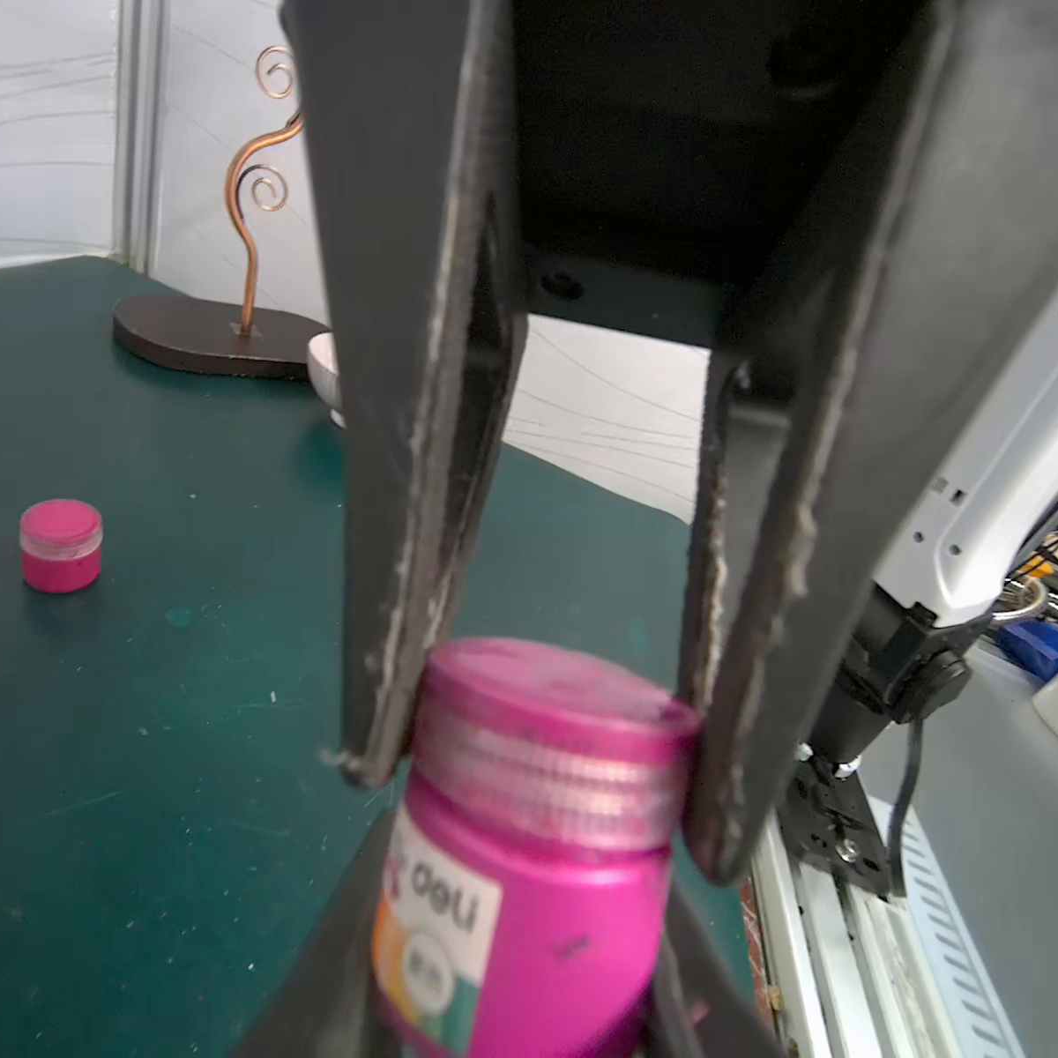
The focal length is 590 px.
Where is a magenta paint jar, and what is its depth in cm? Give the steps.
Position in the image: (527, 868)
Edges: (392, 834), (669, 885)
Size in the image = √((669 - 392)² + (885 - 834)²) = 282 px
True size ≈ 3.1 cm
Depth = focal length × true size / size in the image = 590 × 3.1 / 282 = 6.5 cm
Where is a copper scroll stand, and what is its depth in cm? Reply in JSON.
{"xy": [198, 336], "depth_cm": 54.1}
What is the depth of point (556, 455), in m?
0.698
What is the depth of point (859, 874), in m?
0.348
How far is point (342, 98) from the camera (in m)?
0.051
